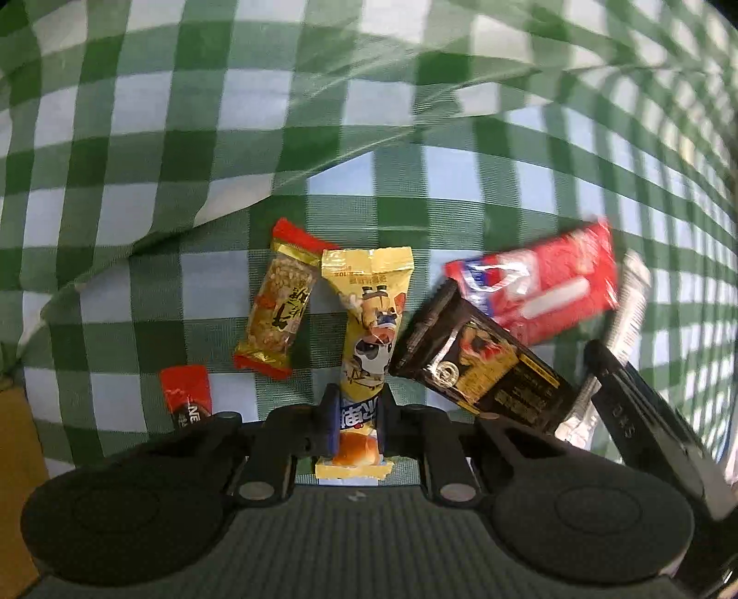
**How far does point x=614, y=386 lie from the point of view of this shot in millimeters?**
162 millimeters

**depth from camera for point x=142, y=340
Answer in millimeters.**
144 millimeters

**What depth would a depth sensor at the camera report for point x=401, y=219 in millimeters?**
169 millimeters

**Is the gap between the camera and point x=404, y=356 smaller than 400 millimeters?**
yep

**How far is it from point x=586, y=114 over to point x=285, y=102 in millimeters?**
230 millimeters

**depth of point x=586, y=114
Answer in millimeters.**
197 millimeters

**Taking 270 millimeters as the threshold, is point x=285, y=102 beyond it from the camera?**
nope

